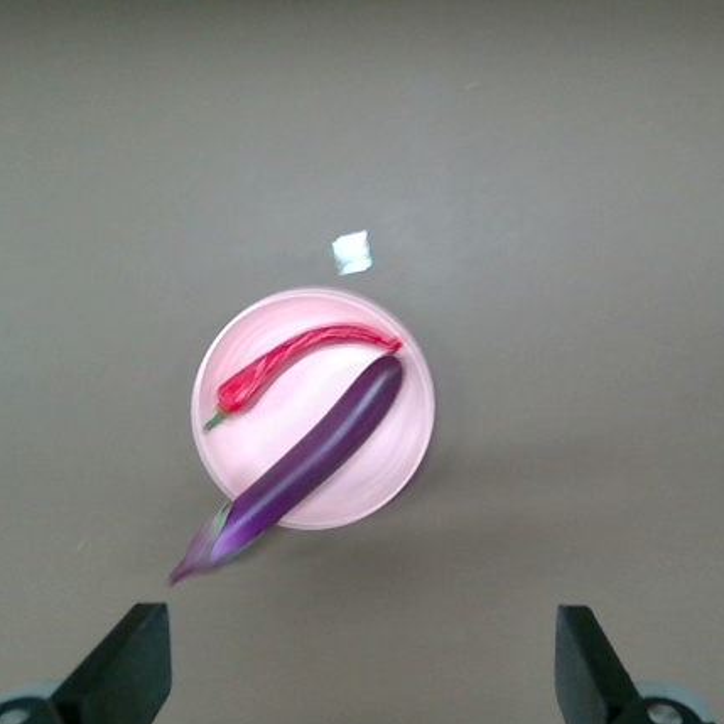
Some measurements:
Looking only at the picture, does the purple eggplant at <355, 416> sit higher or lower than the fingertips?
The purple eggplant at <355, 416> is higher in the picture.

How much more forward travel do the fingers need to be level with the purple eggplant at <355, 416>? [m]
Still 0.368 meters.

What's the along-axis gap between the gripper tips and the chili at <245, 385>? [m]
It's 0.381 meters.

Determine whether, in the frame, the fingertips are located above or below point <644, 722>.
The fingertips appear above point <644, 722> in the frame.

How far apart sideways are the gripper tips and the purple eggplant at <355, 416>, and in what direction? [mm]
Best guess: 32 millimeters left.

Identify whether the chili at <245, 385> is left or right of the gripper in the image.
Left, no doubt.

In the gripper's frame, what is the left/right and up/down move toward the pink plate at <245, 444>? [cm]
Shift 12.9 centimeters left and 3.5 centimeters down.

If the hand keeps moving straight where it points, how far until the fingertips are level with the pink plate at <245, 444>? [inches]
I'd say 15.6 inches.

